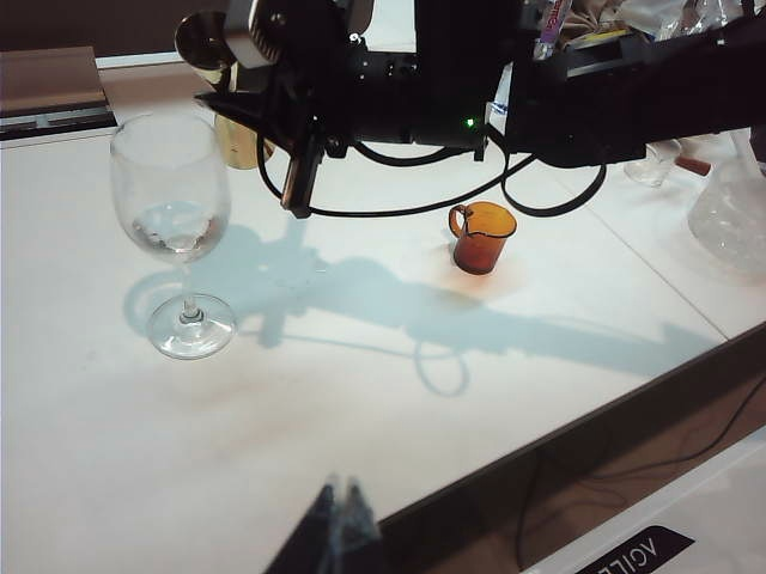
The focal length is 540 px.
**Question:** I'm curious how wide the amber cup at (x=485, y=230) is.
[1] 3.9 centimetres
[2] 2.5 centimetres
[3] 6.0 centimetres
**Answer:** [3] 6.0 centimetres

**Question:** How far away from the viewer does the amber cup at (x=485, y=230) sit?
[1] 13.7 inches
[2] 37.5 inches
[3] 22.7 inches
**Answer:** [3] 22.7 inches

